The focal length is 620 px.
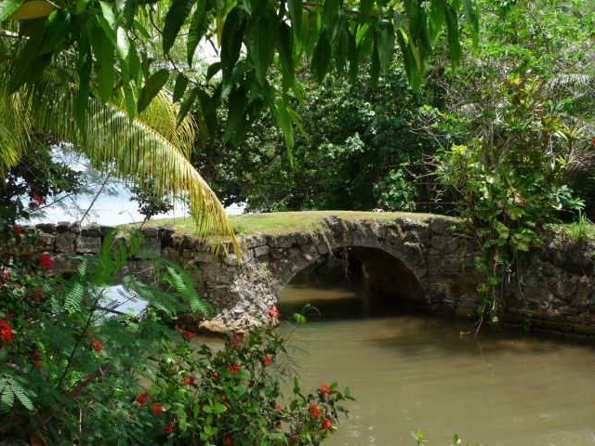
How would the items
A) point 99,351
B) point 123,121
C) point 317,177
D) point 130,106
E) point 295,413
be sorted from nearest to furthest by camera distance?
point 130,106, point 99,351, point 295,413, point 123,121, point 317,177

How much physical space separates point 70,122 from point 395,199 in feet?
24.1

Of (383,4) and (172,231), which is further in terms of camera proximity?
(172,231)

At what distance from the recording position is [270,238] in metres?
8.83

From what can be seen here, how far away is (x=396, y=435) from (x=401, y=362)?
7.24 feet

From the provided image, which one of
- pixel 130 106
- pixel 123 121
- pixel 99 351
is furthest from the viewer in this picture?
pixel 123 121

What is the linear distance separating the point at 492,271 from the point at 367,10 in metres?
7.80

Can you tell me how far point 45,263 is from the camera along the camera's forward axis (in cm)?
326

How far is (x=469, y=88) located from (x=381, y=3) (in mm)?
8892

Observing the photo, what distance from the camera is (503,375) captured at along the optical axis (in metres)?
7.01

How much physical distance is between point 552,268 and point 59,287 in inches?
287

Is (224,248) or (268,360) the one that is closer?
(268,360)

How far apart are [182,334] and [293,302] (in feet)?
28.1

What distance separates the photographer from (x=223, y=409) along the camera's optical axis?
249 centimetres

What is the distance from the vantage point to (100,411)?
91.6 inches

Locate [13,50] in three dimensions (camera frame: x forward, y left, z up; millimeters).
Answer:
(4462, 2042, 1240)

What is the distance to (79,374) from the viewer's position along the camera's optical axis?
2.85m

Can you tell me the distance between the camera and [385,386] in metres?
6.60

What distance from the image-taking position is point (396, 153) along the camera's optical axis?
478 inches

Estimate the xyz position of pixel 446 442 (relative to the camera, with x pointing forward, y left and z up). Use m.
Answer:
(5.11, -1.22, -1.79)

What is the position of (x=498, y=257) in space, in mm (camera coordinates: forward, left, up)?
(8707, -2790, -483)

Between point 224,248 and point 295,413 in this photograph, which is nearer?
point 295,413

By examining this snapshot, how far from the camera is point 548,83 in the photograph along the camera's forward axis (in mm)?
8717
